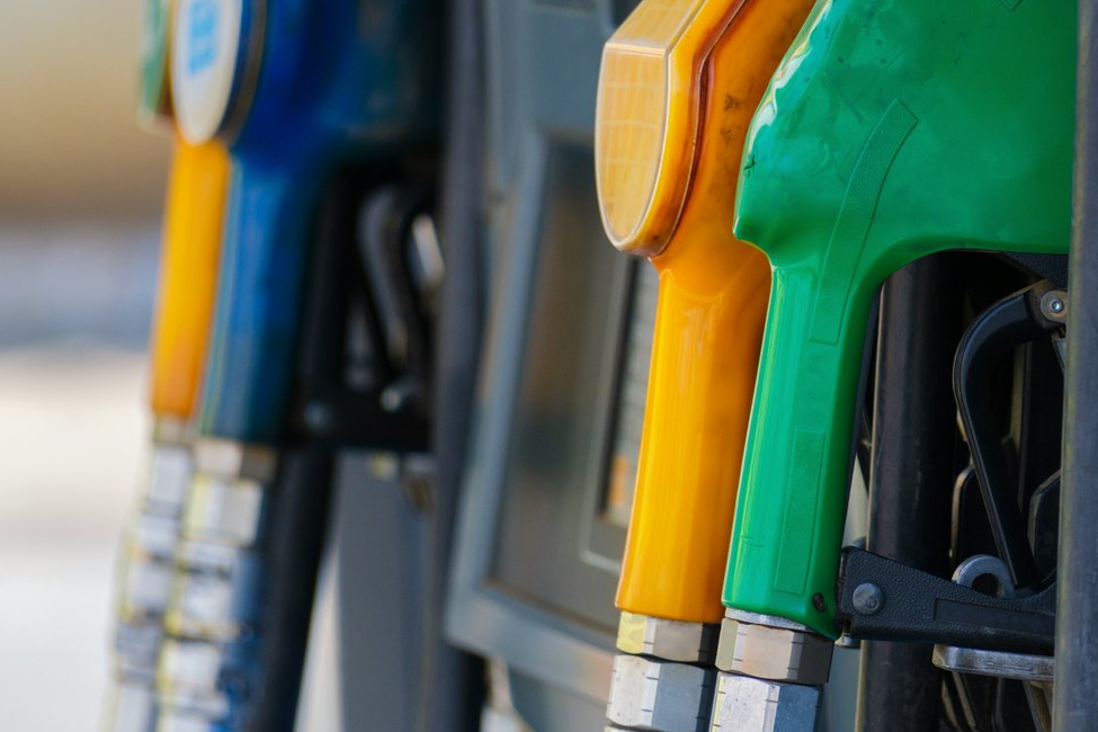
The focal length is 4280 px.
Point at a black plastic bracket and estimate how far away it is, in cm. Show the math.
Pixel: (939, 608)
Edge pixels: (838, 588), (1055, 631)
Span in pixels = √((1055 - 838)² + (631 - 588)²) = 221 px
Real span ≈ 7.5 cm
Depth = focal length · real span / span in pixels = 4280 · 7.5 / 221 = 145.2 cm
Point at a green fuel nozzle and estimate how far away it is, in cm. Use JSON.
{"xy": [891, 185], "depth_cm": 143.4}
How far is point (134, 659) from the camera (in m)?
2.025
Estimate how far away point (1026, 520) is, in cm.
149.5
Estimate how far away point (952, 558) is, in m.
1.504
